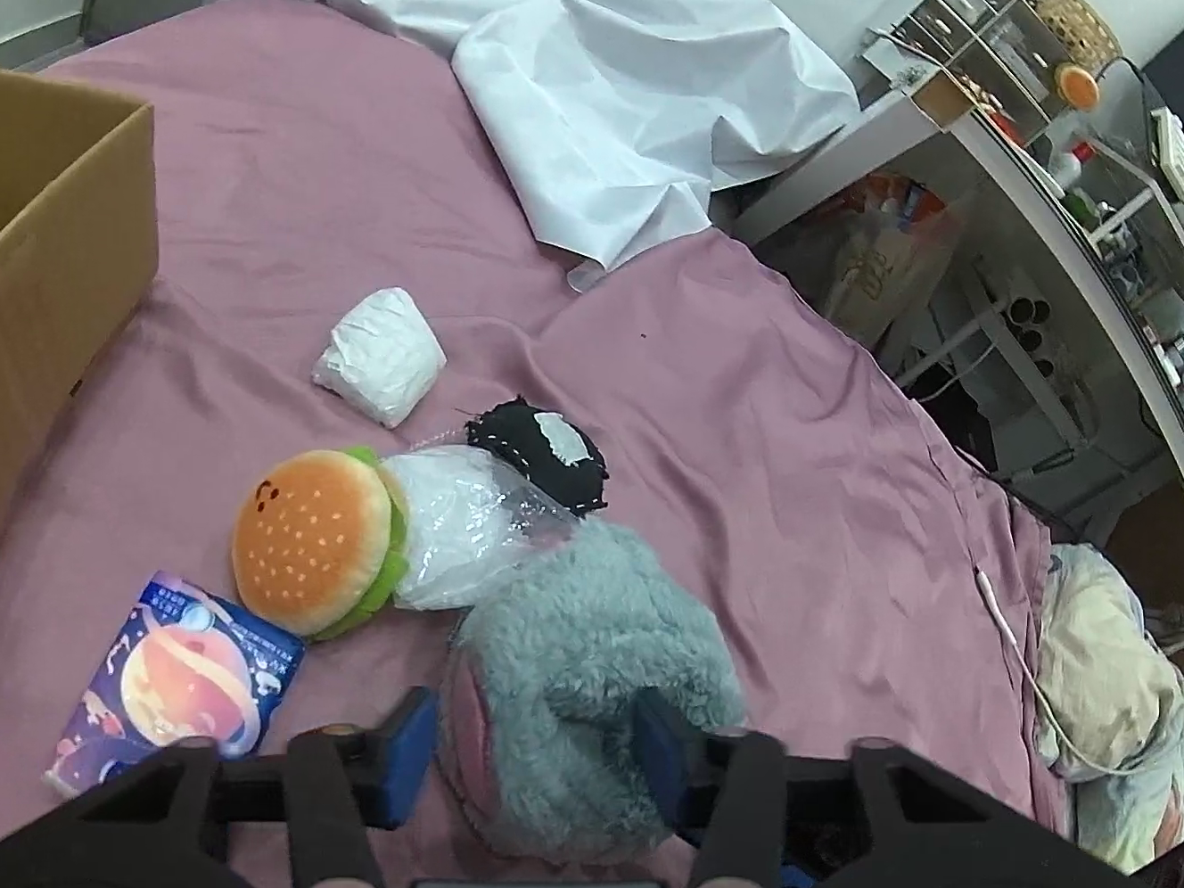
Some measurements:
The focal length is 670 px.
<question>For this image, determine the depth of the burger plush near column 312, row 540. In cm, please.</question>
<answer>17.3 cm</answer>
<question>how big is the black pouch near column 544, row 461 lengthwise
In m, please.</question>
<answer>0.055 m</answer>
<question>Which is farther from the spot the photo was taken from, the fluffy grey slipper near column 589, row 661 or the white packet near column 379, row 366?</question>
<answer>The white packet</answer>
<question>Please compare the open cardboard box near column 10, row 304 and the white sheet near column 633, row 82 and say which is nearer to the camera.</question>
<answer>The open cardboard box</answer>
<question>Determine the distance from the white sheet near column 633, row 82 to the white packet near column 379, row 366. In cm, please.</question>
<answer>45.5 cm</answer>
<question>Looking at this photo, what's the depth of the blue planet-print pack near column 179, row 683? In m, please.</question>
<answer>0.158 m</answer>
